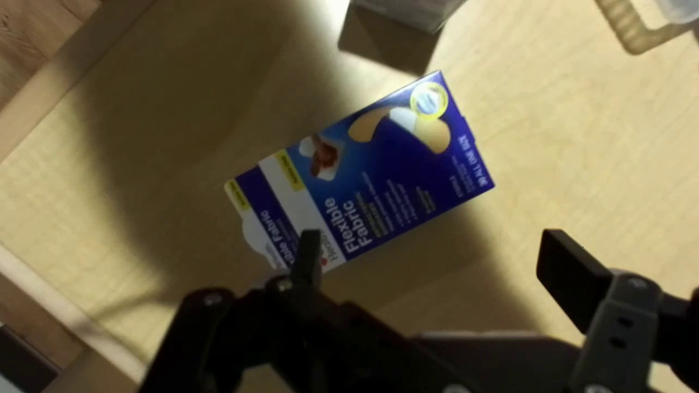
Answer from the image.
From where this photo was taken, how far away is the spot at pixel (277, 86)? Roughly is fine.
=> The spot at pixel (277, 86) sits about 0.24 metres away.
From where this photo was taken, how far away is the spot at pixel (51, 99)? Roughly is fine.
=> The spot at pixel (51, 99) sits about 0.23 metres away.
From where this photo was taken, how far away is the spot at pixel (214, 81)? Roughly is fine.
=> The spot at pixel (214, 81) sits about 0.23 metres away.
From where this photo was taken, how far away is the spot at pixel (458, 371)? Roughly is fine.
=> The spot at pixel (458, 371) sits about 0.08 metres away.
